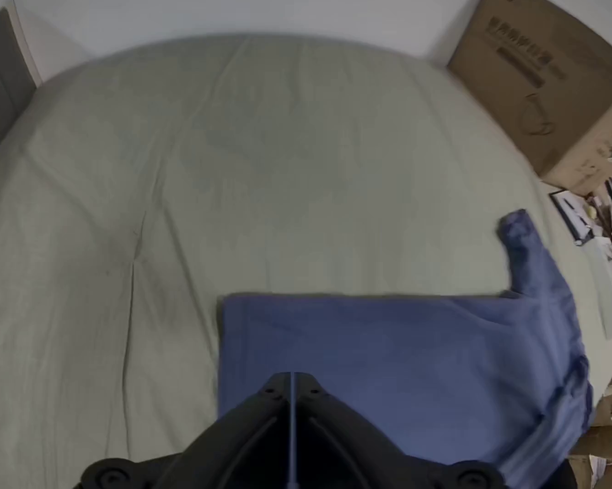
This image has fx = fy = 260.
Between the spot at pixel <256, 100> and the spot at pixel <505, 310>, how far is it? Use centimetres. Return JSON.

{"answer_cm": 50.2}

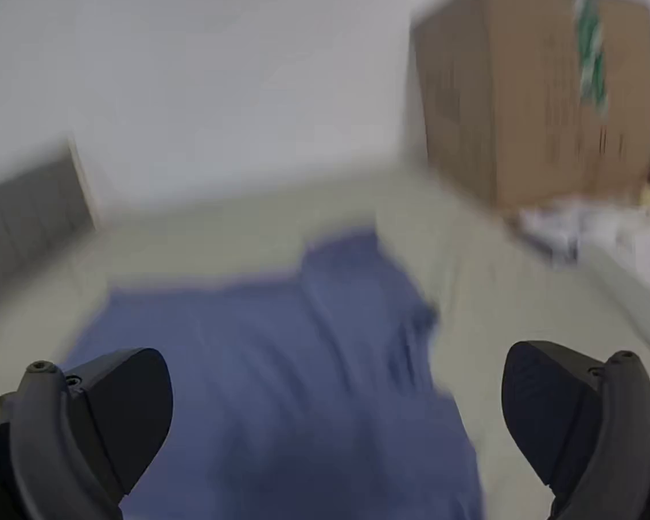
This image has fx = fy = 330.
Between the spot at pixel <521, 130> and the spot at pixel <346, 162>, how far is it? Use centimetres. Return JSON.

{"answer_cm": 73.5}

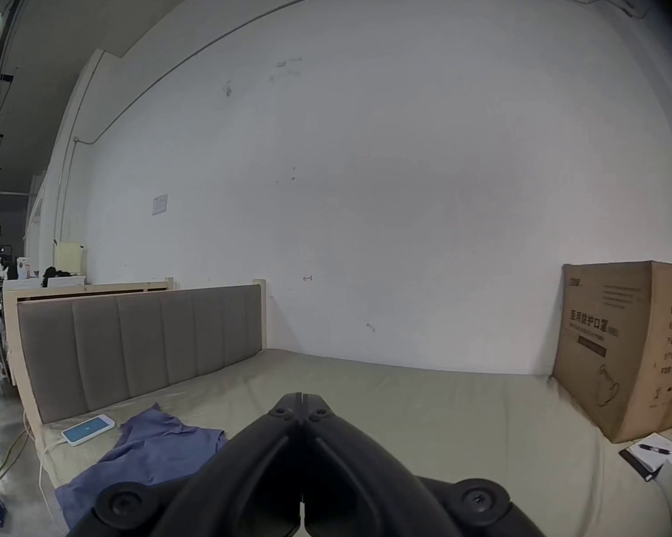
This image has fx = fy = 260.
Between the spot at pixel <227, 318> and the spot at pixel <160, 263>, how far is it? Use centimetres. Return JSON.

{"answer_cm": 117.1}

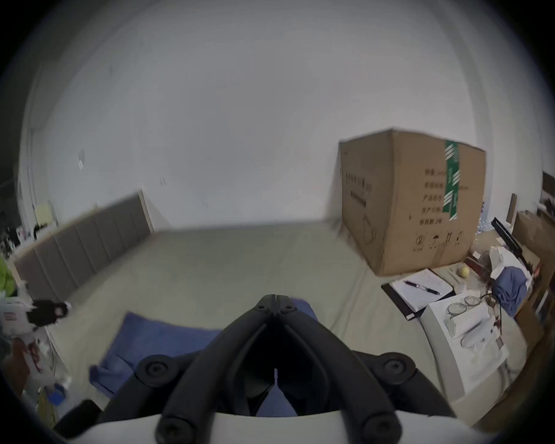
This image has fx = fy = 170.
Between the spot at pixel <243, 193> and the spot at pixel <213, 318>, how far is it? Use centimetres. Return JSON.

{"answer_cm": 81.1}

